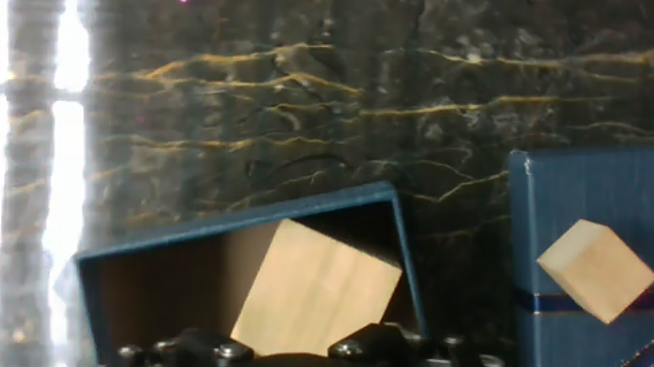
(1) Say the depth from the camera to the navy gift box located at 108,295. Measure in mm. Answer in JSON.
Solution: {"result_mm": 281}
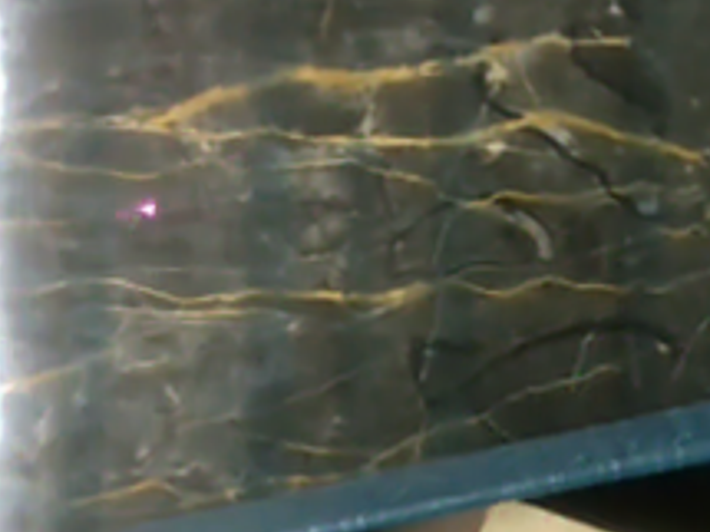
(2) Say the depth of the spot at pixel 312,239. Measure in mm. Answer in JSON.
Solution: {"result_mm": 318}
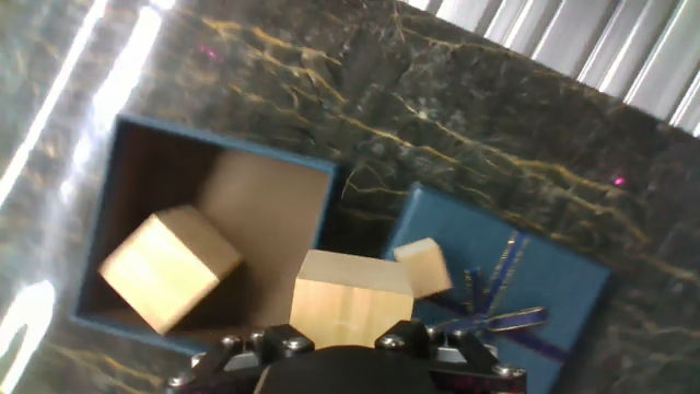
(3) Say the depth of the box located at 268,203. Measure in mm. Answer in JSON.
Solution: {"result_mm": 371}
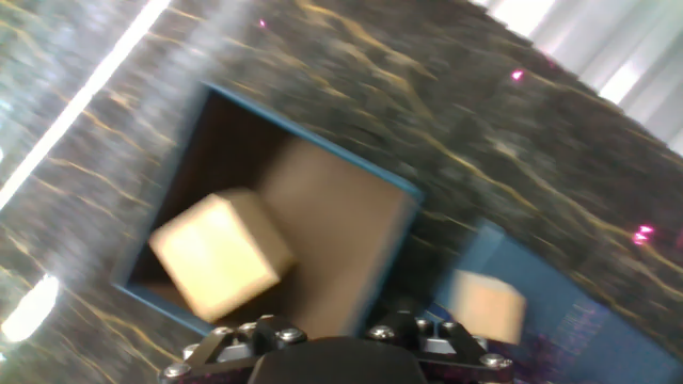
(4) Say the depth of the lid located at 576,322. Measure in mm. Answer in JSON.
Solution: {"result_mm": 326}
